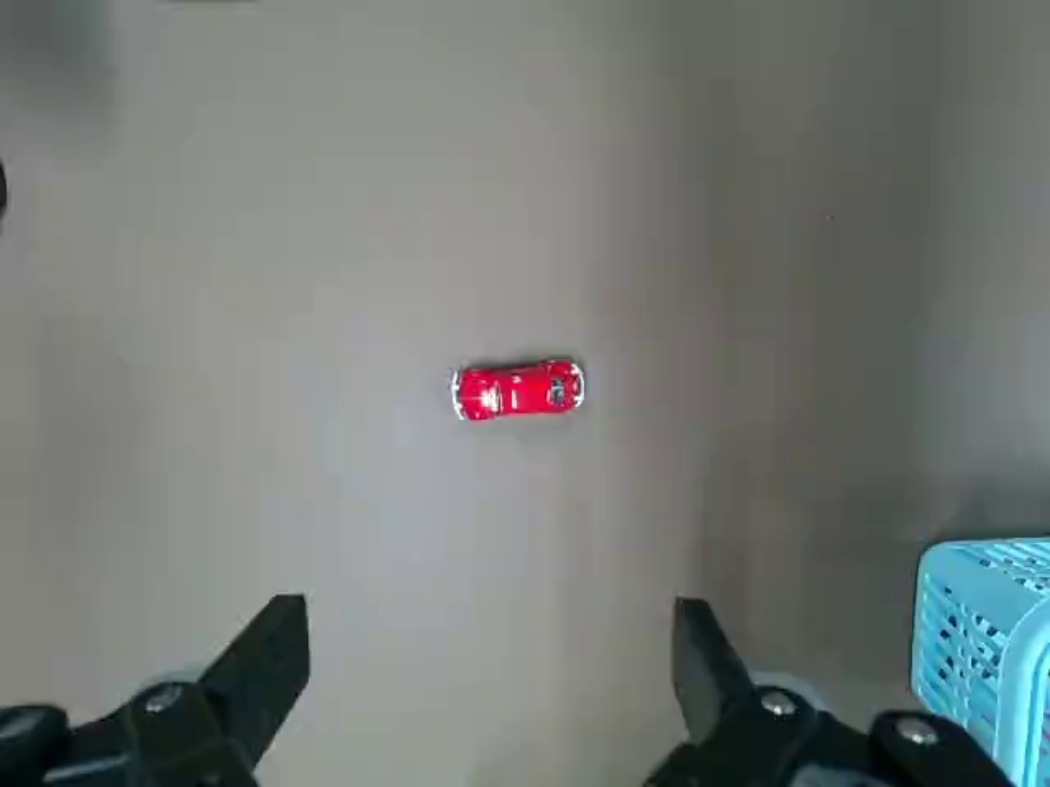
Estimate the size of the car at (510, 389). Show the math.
True size ~ 11.7 cm
Opposite edges: (453, 395), (584, 383)
Apparent size = sqrt((584 - 453)**2 + (395 - 383)**2) = 132 px
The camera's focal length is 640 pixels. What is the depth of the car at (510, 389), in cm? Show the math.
Depth = focal length * true size / apparent size = 640 * 11.7 / 132 = 56.7 cm
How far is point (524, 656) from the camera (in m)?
0.631
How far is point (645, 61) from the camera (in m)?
0.536
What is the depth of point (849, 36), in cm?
53.1
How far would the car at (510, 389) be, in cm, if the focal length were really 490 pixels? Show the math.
Depth = focal length * true size / apparent size = 490 * 11.7 / 132 = 43.4 cm
